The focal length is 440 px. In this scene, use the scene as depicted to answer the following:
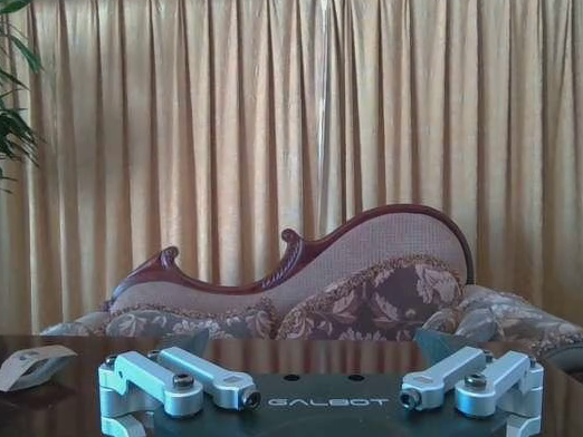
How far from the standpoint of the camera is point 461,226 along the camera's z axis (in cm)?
247.8

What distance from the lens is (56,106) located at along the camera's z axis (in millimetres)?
2644

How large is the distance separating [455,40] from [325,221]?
1261 millimetres

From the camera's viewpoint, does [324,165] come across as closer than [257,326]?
No

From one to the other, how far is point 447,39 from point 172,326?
2133 mm

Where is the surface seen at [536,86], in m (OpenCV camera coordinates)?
(1.373, -0.741, 2.458)

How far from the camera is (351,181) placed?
2.536 metres

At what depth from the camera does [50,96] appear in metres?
2.645

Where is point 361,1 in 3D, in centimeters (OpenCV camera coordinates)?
(39.9, -124.3, 253.7)

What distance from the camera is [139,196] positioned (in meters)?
2.628

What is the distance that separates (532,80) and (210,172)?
74.76 inches

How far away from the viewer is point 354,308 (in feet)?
5.544

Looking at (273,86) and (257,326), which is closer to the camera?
(257,326)

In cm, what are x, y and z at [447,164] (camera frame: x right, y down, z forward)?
(89.5, -31.0, 251.8)

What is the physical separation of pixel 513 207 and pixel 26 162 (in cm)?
289.0

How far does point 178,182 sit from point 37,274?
3.415 feet

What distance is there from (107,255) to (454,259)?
6.514 ft

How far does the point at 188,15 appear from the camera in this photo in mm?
2593

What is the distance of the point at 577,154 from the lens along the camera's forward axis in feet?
8.033

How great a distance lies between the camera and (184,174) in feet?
8.528
